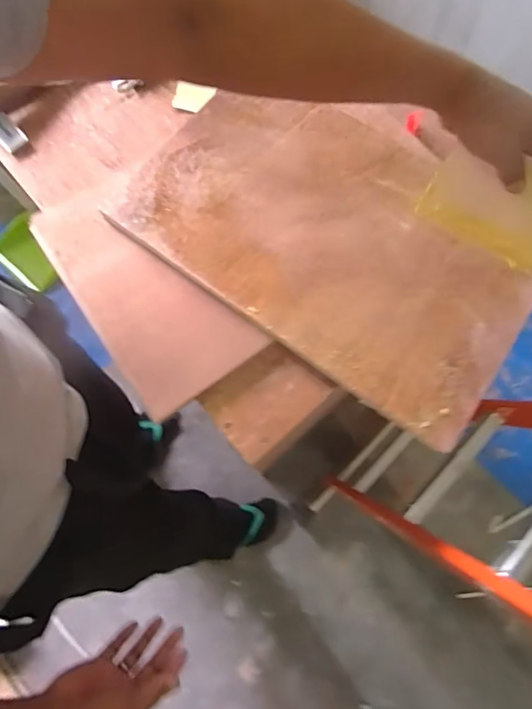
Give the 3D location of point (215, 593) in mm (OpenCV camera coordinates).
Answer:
(-129, 608, 1252)

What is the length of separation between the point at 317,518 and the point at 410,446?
335 mm

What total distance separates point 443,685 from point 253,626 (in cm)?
48.7

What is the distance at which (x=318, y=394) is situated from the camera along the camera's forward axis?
2.023ft

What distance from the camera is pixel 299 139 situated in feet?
2.233

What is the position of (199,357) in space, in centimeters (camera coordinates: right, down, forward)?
(-8.7, 0.1, 61.6)

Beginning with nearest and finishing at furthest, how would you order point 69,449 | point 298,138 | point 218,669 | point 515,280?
point 69,449 < point 515,280 < point 298,138 < point 218,669

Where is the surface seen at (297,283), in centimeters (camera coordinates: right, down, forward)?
(4.4, -10.2, 62.9)

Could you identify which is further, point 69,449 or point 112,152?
point 112,152

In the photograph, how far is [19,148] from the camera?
0.727m

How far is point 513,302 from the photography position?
60.3 cm

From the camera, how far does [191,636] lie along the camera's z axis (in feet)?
3.969

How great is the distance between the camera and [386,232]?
0.640 m

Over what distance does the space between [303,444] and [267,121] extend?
0.938 meters

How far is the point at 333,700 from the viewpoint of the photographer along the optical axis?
1.210 meters

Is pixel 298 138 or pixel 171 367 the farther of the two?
pixel 298 138

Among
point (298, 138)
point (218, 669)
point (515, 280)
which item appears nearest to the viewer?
point (515, 280)

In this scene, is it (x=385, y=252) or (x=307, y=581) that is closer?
(x=385, y=252)

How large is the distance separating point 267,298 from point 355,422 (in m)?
0.830

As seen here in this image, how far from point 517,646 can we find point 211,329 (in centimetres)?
116.0

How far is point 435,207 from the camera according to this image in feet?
1.684

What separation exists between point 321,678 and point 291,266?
3.620 ft

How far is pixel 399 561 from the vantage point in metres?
1.262
